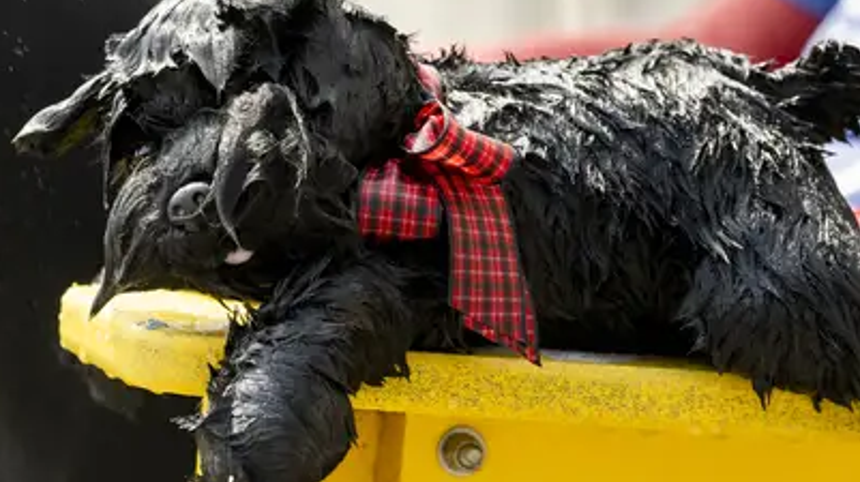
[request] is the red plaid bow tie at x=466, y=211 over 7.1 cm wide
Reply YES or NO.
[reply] NO.
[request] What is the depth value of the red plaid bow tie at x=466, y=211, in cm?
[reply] 71.8
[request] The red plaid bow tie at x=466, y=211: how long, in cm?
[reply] 8.5
